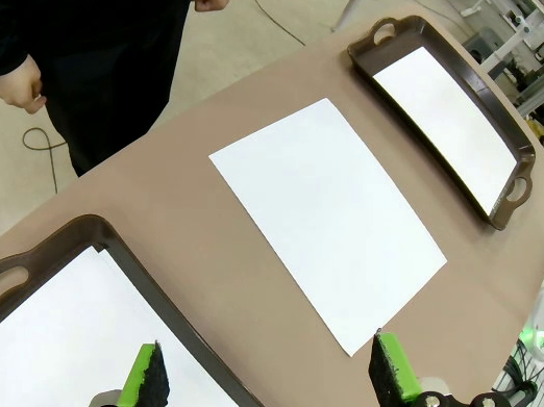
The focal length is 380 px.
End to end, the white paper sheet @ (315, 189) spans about 29 centimeters.
